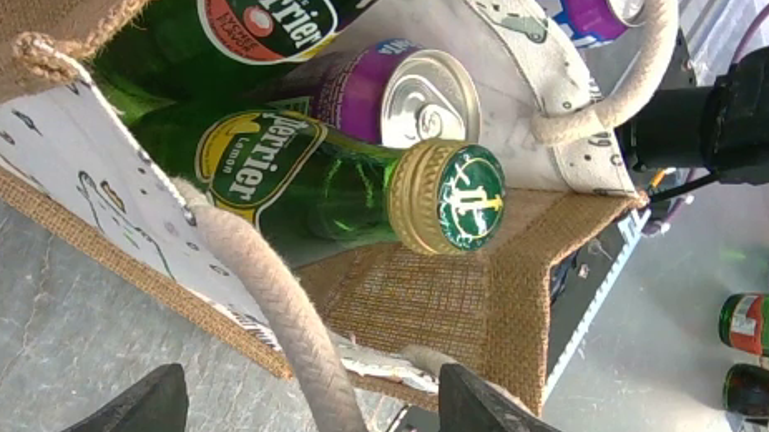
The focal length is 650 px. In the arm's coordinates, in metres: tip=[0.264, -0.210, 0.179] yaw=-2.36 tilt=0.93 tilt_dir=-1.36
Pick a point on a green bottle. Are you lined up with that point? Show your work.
Green bottle: pixel (326, 191)
Where the gripper would land if lowered vertically: (87, 291)
Offset right in the image ≈ 0.022 m
Offset up in the image ≈ 0.043 m
Image right, in the arm's axes = (cos(yaw), sin(yaw)) = (cos(-2.36), sin(-2.36)) = (-0.710, -0.704)
Image up, in the arm's axes = (-sin(yaw), cos(yaw)) = (0.704, -0.710)
Move = offset right · image right + offset up · image up = 0.022 · (-0.710, -0.704) + 0.043 · (0.704, -0.710) = (0.015, -0.046) m
Target = tip + move = (0.264, -0.210) + (0.015, -0.046) = (0.279, -0.256) m
Distance to move = √(0.015² + (-0.046)²) = 0.048 m
Lined up (within 0.02 m)? 0.048 ≥ 0.02, so no
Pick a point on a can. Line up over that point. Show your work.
Can: pixel (399, 92)
Where the gripper would land if lowered vertically: (87, 291)
Offset right in the image ≈ 0.080 m
Offset up in the image ≈ 0.078 m
Image right, in the arm's axes = (cos(yaw), sin(yaw)) = (cos(-2.36), sin(-2.36)) = (-0.710, -0.704)
Image up, in the arm's axes = (-sin(yaw), cos(yaw)) = (0.704, -0.710)
Move = offset right · image right + offset up · image up = 0.080 · (-0.710, -0.704) + 0.078 · (0.704, -0.710) = (-0.002, -0.112) m
Target = tip + move = (0.264, -0.210) + (-0.002, -0.112) = (0.262, -0.322) m
Distance to move = √((-0.002)² + (-0.112)²) = 0.112 m
Lined up already (within 0.02 m)? 0.112 ≥ 0.02, so no
